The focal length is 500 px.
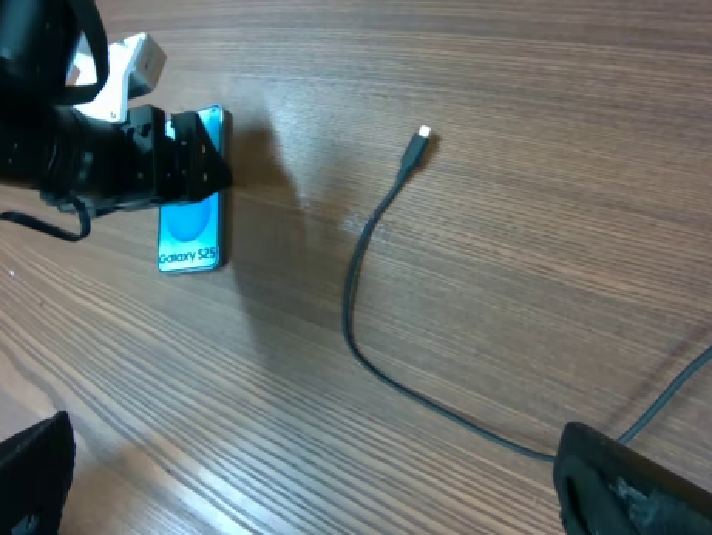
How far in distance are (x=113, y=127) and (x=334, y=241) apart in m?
0.174

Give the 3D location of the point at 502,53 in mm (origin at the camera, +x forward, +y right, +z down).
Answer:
(351, 100, -148)

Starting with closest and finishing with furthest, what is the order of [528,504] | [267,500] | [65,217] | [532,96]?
[528,504] < [532,96] < [267,500] < [65,217]

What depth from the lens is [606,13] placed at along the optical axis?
0.330 meters

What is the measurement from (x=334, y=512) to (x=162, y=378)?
183mm

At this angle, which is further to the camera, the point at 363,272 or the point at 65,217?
the point at 65,217

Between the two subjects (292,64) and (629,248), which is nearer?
(629,248)

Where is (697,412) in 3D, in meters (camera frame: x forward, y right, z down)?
(0.284, 0.183, 0.078)

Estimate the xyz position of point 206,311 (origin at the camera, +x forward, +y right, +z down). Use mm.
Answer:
(413, -126, 37)

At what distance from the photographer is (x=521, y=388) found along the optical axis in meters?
0.317

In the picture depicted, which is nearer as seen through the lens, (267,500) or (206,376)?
(267,500)

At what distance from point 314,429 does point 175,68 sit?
0.357 meters

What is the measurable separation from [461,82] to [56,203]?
0.288 m

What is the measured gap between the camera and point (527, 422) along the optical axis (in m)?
0.313

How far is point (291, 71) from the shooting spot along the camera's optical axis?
416 mm

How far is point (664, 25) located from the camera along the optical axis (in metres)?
0.317

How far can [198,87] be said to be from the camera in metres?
0.452

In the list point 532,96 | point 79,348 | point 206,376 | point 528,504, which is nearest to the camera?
point 528,504

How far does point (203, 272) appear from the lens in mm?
420

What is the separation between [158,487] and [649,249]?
40.1 centimetres

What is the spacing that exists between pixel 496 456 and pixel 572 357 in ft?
0.249

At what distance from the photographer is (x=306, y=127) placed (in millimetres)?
402

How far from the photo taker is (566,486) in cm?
9.6
